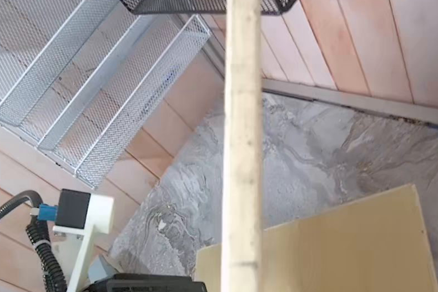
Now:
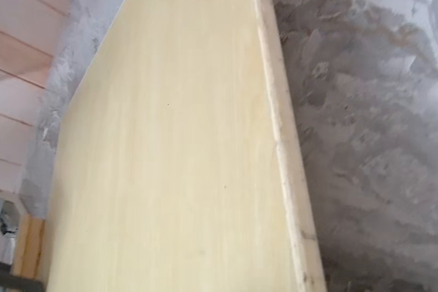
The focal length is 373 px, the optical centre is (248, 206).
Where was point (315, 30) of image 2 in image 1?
out of view
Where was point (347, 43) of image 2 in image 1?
out of view
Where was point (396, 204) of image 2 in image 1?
out of view
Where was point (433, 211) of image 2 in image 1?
out of view
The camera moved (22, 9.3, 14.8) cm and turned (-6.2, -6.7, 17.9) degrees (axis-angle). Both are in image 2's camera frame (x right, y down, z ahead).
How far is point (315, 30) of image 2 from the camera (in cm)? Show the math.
Same point in image 1: out of view, so can't triangulate
Depth by eye ≈ 17.8 cm
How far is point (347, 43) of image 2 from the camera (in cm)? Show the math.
Same point in image 1: out of view, so can't triangulate
Depth by eye ≈ 16.1 cm
